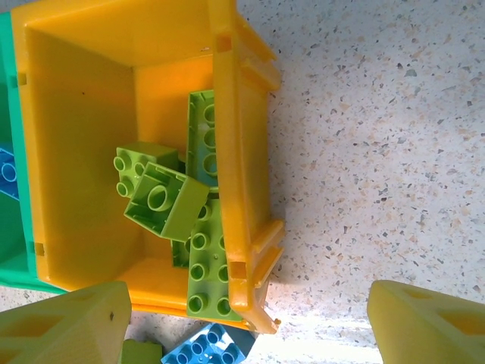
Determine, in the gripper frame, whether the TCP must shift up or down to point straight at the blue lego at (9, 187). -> down
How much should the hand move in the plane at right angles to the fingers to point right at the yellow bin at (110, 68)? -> 8.9 centimetres left, then 5.5 centimetres up
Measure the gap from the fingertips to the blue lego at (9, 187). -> 20.5 centimetres
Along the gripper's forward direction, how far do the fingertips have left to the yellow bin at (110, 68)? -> 13.7 centimetres
